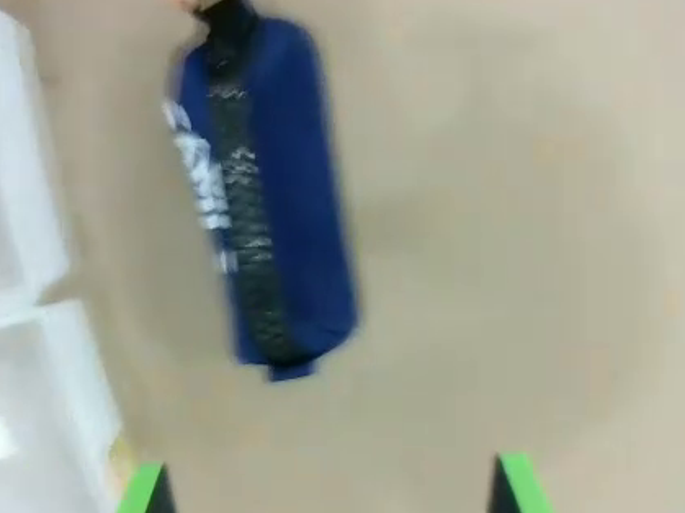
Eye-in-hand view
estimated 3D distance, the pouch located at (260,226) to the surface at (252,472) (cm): 22
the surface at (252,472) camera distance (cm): 42
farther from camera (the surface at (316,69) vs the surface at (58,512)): surface at (58,512)
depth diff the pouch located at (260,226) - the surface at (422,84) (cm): -8
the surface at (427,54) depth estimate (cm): 38
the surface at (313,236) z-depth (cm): 32
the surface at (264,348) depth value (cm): 31
